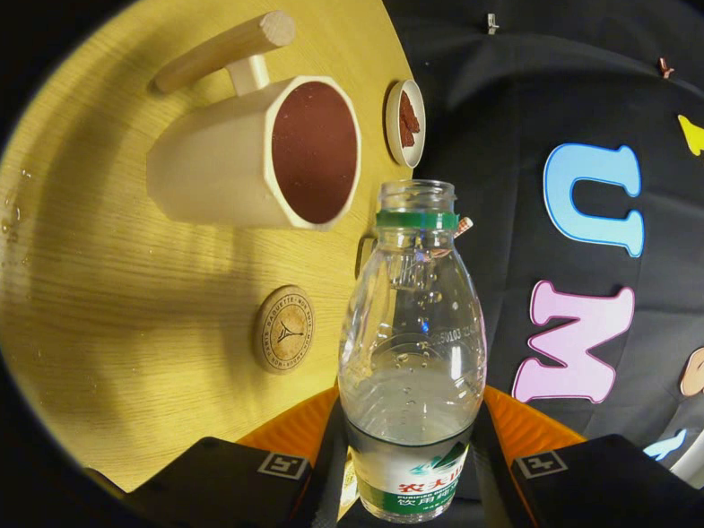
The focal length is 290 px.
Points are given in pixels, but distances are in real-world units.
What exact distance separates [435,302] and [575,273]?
0.639m

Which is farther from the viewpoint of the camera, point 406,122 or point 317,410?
point 406,122

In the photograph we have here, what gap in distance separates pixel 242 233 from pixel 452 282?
0.674 ft

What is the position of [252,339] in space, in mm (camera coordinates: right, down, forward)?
(-92, 76, 248)

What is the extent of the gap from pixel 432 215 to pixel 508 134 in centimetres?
73.8

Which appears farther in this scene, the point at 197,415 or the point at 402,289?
the point at 197,415

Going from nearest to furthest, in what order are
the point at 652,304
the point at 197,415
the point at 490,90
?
the point at 197,415 < the point at 652,304 < the point at 490,90

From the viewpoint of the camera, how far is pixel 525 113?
59.6 cm

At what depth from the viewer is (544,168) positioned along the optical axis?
570mm

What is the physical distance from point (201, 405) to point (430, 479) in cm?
18.0

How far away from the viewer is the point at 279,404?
268 millimetres

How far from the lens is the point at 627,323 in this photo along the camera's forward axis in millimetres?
452

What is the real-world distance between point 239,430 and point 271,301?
145 mm

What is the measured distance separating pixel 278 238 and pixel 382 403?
0.750 feet

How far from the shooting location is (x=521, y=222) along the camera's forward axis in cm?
58.9

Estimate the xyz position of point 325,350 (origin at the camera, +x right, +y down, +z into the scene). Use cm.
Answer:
(-3.6, 12.2, 35.2)

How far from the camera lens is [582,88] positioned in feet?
1.683

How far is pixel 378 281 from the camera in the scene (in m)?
0.101

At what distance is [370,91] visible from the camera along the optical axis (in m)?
0.474

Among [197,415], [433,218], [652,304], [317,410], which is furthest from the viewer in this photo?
[652,304]

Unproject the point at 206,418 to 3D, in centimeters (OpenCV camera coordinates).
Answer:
(-12.6, 13.8, 18.5)

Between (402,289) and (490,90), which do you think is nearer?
(402,289)

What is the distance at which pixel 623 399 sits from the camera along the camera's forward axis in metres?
0.430
